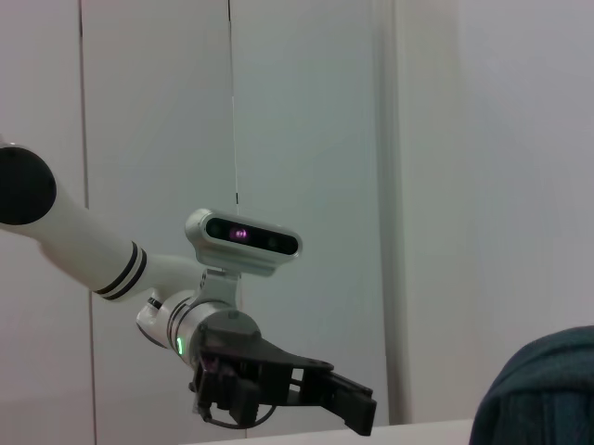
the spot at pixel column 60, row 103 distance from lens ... 1.5 m
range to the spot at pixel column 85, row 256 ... 0.5 m
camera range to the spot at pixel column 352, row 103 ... 1.5 m
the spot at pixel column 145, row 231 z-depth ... 1.6 m
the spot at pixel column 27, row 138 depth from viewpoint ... 1.5 m
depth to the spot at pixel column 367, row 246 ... 1.6 m
